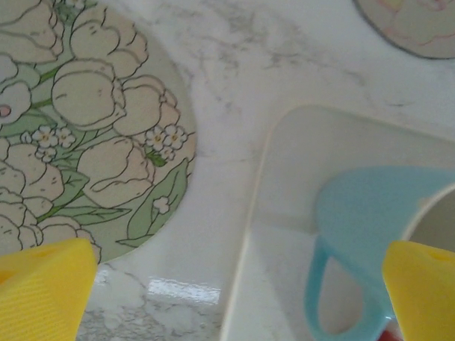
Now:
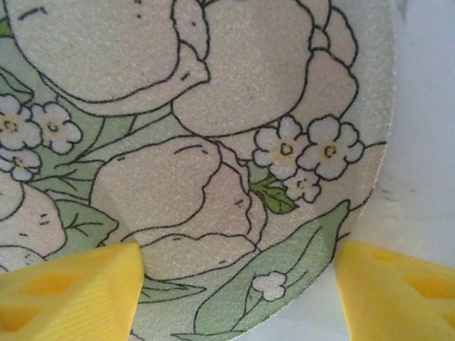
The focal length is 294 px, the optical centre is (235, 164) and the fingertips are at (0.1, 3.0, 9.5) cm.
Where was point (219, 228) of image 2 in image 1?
[135, 176]
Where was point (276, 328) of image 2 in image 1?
[169, 231]
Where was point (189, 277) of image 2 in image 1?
[123, 204]
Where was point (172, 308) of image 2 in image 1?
[115, 224]
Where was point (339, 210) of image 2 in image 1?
[184, 162]
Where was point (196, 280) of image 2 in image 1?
[126, 205]
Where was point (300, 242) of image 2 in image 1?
[171, 179]
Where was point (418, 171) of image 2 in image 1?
[212, 143]
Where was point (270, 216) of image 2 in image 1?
[156, 168]
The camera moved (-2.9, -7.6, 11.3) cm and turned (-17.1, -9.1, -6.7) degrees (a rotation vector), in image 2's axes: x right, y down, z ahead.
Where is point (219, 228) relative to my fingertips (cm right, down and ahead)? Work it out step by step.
In image 1: (135, 176)
Lens distortion: small
With the camera's turn undone = (135, 176) rotated by (17.1, 9.1, 6.7) degrees = (187, 79)
Disparity in y = 79 - 228 = -149 px
Pixels from centre = 79 - 164 = -85 px
Depth = (focal length * move down - pixels from centre * move ahead) / disparity = (294 * (-7.6) - (-85) * 11.3) / (-149) = (-2234.4 - (-960.5)) / (-149) = -1273.9 / (-149) = 8.5 cm
Right of the camera = (x - centre x) * depth / focal length = (219 - 235) * 8.5 / 294 = -0.5 cm
Down from the camera = (y - centre y) * depth / focal length = (228 - 164) * 8.5 / 294 = 1.9 cm
Offset = (right, down, depth) - fingertips = (-0.5, 1.9, 8.5) - (0.1, 3.0, 9.5) = (-0.6, -1.1, -1.0) cm
Between the fingers? maybe
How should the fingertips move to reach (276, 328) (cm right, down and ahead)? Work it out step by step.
In image 1: (169, 231)
Lens distortion: small
With the camera's turn undone = (169, 231) rotated by (17.1, 9.1, 6.7) degrees = (216, 136)
Disparity in y = 136 - 328 = -192 px
Pixels from centre = 136 - 164 = -28 px
Depth = (focal length * move down - pixels from centre * move ahead) / disparity = (294 * (-7.6) - (-28) * 11.3) / (-192) = (-2234.4 - (-316.4)) / (-192) = -1918 / (-192) = 10.0 cm
Right of the camera = (x - centre x) * depth / focal length = (276 - 235) * 10.0 / 294 = 1.4 cm
Down from the camera = (y - centre y) * depth / focal length = (328 - 164) * 10.0 / 294 = 5.6 cm
Offset = (right, down, depth) - fingertips = (1.4, 5.6, 10.0) - (0.1, 3.0, 9.5) = (1.3, 2.6, 0.5) cm
Between the fingers? no
